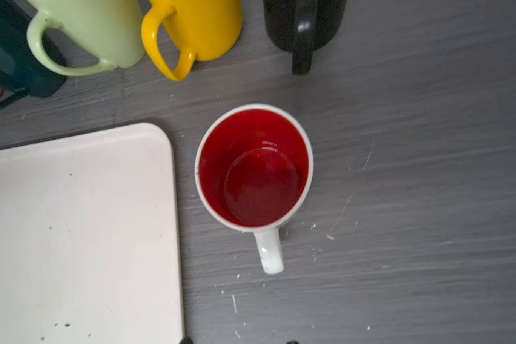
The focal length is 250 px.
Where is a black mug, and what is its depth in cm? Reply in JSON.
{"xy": [304, 5], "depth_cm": 18.6}
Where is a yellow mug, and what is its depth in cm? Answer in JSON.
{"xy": [196, 7], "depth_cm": 20.8}
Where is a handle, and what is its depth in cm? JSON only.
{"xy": [161, 12], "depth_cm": 20.0}
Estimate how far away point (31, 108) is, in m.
0.32
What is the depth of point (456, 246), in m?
0.22
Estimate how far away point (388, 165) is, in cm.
23.8
